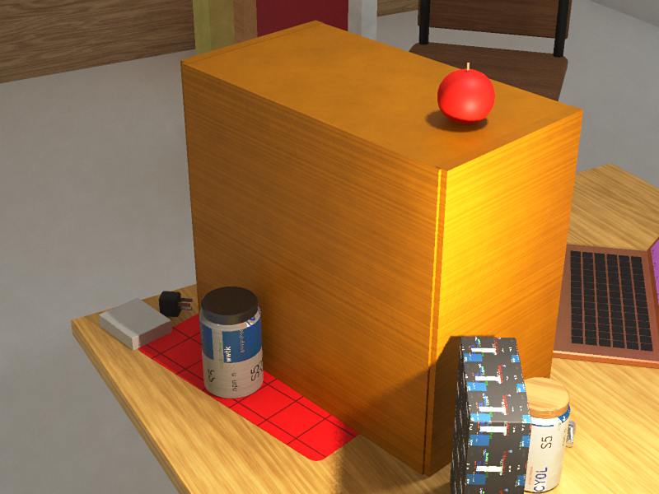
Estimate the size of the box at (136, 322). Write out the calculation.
Real span ≈ 7.5 cm
Endpoints: (112, 334), (159, 312)
Apparent span = √((159 - 112)² + (334 - 312)²) = 52 px
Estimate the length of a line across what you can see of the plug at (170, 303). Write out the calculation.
Real span ≈ 4.6 cm
Endpoints: (159, 303), (190, 305)
Apparent span = √((190 - 159)² + (305 - 303)²) = 31 px
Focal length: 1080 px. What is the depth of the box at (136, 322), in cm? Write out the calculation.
Distance from the camera = focal length · real span / apparent span = 1080 · 7.5 / 52 = 155.8 cm
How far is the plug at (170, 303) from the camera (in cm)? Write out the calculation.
Distance from the camera = focal length · real span / apparent span = 1080 · 4.6 / 31 = 160.3 cm
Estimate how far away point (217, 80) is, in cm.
132.2
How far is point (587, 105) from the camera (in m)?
3.878
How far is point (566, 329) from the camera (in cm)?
154.5
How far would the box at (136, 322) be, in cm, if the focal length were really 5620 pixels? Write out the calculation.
Distance from the camera = focal length · real span / apparent span = 5620 · 7.5 / 52 = 810.6 cm
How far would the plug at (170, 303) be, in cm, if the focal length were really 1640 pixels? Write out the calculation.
Distance from the camera = focal length · real span / apparent span = 1640 · 4.6 / 31 = 243.4 cm
